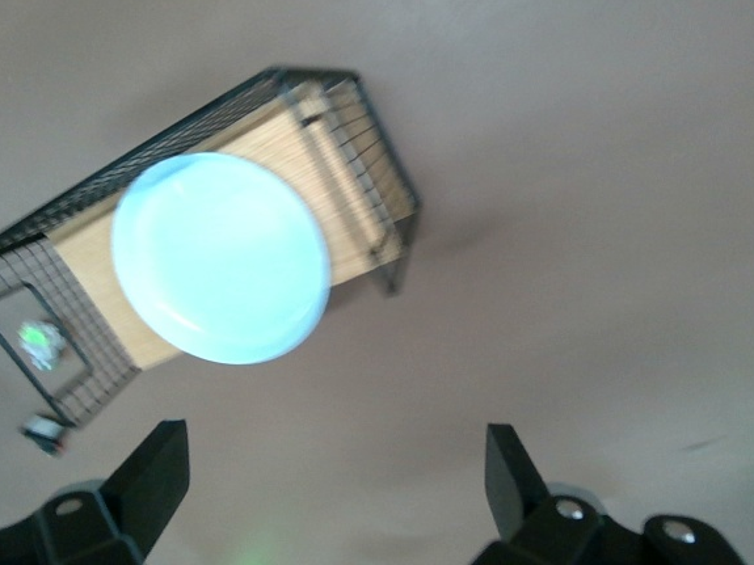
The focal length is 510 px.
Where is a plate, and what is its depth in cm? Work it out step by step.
Location: (222, 264)
Edges: (113, 258), (328, 258)
Span in the image = 328 − 113 = 215 px
Actual span ≈ 18.2 cm
Distance = focal length × actual span / span in the image = 510 × 18.2 / 215 = 43.2 cm
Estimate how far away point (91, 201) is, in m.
0.447
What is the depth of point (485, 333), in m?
0.598
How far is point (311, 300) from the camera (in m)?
0.424
